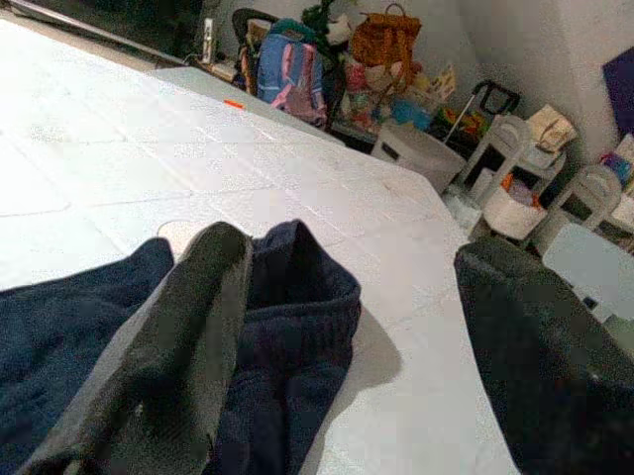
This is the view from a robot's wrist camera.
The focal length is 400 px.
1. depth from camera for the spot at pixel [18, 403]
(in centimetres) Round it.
16 cm from the camera.
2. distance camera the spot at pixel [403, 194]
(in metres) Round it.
It's 0.63 m away.
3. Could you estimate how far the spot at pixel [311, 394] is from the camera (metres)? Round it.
0.24 m, roughly.
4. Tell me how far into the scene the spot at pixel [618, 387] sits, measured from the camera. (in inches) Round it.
Looks like 2 in.
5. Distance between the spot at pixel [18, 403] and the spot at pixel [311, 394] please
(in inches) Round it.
Approximately 6 in.
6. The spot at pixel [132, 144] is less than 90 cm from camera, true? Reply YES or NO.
YES
